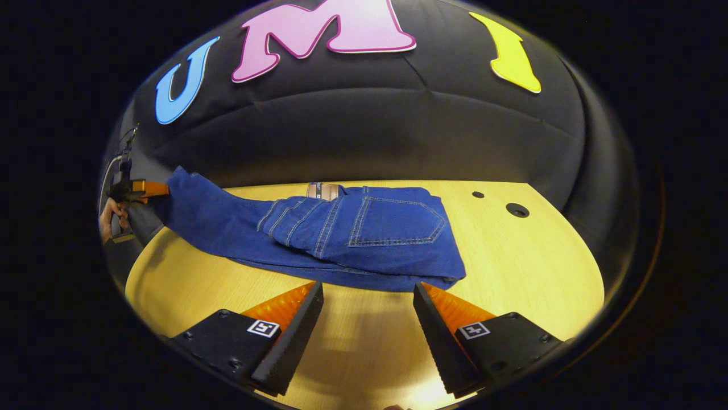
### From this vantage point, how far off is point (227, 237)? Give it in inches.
11.2

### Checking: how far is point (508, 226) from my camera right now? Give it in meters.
0.250

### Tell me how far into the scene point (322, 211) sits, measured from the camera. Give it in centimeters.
26.8

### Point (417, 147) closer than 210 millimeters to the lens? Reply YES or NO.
NO

